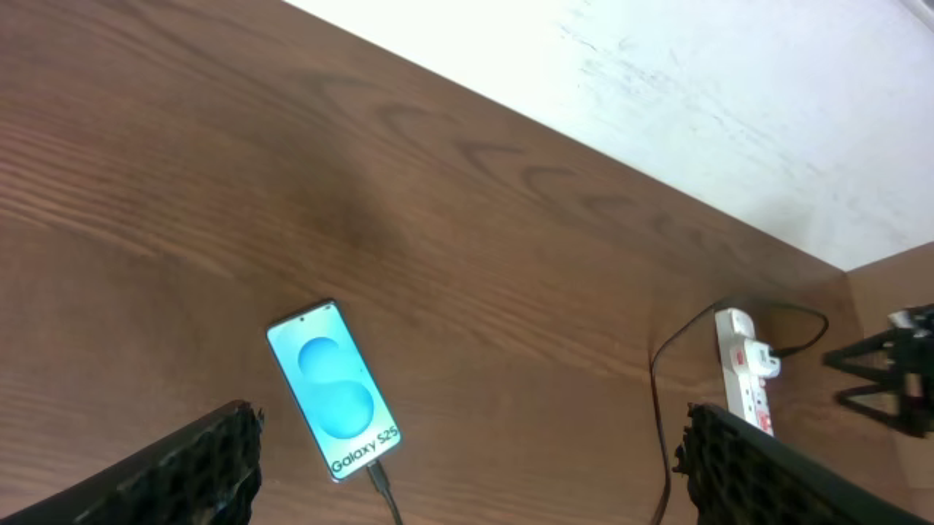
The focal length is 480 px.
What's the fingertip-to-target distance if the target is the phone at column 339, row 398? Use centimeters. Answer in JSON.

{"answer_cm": 35.7}

